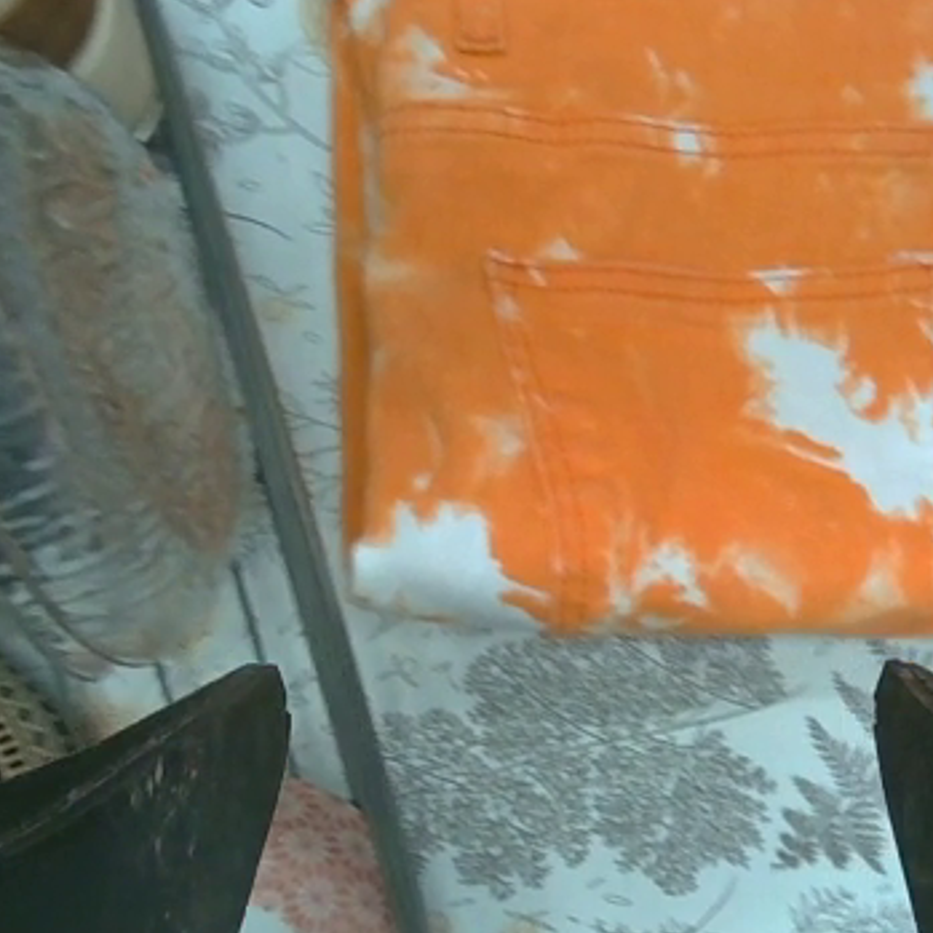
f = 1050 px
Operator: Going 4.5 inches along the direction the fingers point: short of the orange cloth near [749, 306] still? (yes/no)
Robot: yes
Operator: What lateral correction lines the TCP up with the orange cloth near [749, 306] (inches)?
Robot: right: 2.0 inches
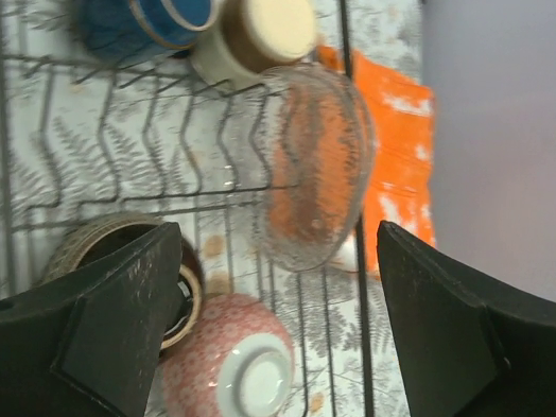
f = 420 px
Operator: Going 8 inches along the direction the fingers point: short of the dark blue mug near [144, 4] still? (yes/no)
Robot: no
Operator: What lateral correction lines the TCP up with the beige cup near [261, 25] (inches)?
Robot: left: 0.6 inches
